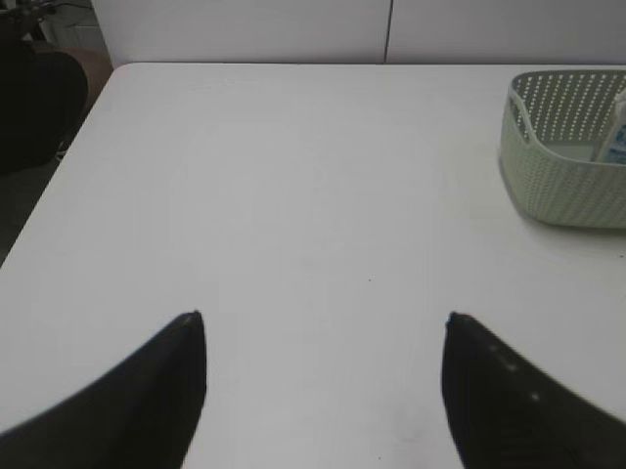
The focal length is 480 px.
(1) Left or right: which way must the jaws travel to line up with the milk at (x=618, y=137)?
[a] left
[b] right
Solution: [b] right
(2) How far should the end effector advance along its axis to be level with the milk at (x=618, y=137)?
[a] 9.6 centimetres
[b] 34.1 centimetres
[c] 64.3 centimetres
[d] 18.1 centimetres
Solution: [b] 34.1 centimetres
